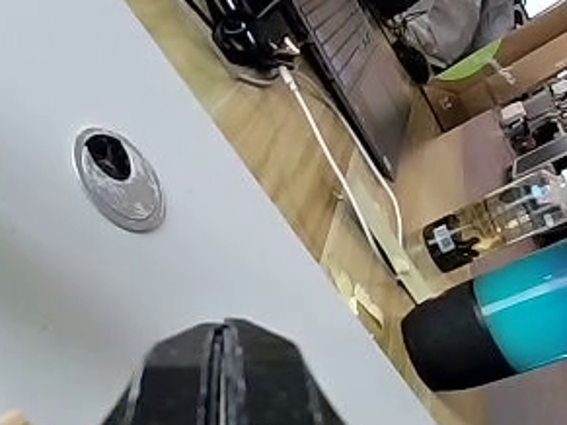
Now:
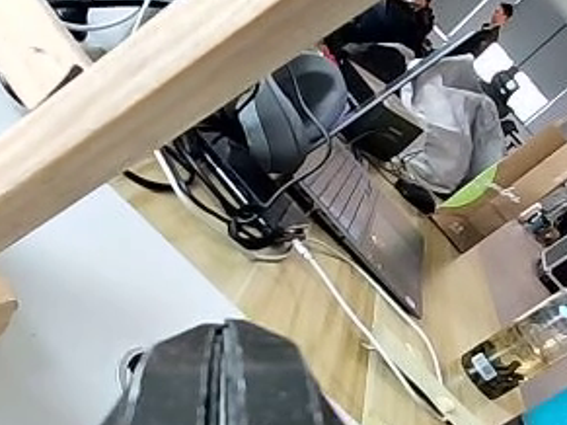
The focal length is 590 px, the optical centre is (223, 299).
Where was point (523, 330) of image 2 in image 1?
[490, 207]
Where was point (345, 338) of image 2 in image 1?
[318, 181]
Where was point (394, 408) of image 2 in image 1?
[353, 257]
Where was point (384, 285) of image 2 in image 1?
[365, 140]
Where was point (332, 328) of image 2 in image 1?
[306, 168]
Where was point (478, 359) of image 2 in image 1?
[440, 231]
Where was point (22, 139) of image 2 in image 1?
out of view
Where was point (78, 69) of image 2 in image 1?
out of view
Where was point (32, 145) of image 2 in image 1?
out of view
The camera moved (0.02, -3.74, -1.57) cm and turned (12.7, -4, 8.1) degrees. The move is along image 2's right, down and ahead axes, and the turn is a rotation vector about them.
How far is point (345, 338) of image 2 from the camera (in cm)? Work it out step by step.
In image 1: (318, 181)
Lens distortion: small
With the camera's turn undone = (318, 181) rotated by (-12.7, 4, -8.1) degrees = (350, 297)
Disparity in y = 297 - 338 = -41 px
Pixels from centre = 297 - 299 = -2 px
Depth = (focal length * move down - pixels from centre * move ahead) / disparity = (590 * (-3.74) - (-2) * (-1.57)) / (-41) = (-2206.6 - 3.14) / (-41) = -2209.74 / (-41) = 53.9 cm
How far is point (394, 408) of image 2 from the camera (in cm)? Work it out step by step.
In image 1: (353, 257)
Lens distortion: small
With the camera's turn undone = (353, 257) rotated by (-12.7, 4, -8.1) degrees = (400, 367)
Disparity in y = 367 - 408 = -41 px
Pixels from centre = 367 - 299 = 68 px
Depth = (focal length * move down - pixels from centre * move ahead) / disparity = (590 * (-3.74) - 68 * (-1.57)) / (-41) = (-2206.6 - (-106.76)) / (-41) = -2099.84 / (-41) = 51.2 cm
